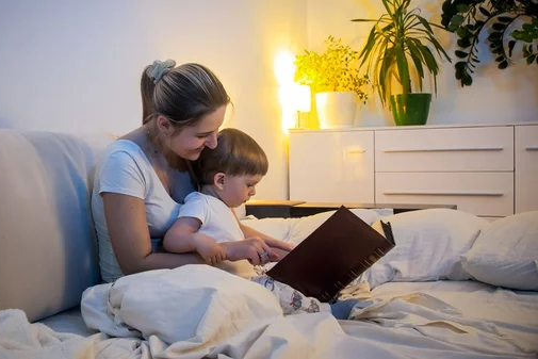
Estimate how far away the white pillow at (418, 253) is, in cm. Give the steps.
Edge pixels: (364, 275), (487, 222)
Real span: about 41.0 cm
Span in the image = sqrt((487 - 364)^2 + (275 - 222)^2) = 134 px
Focal length: about 660 px
Distance = focal length * real span / span in the image = 660 * 41.0 / 134 = 201.9 cm
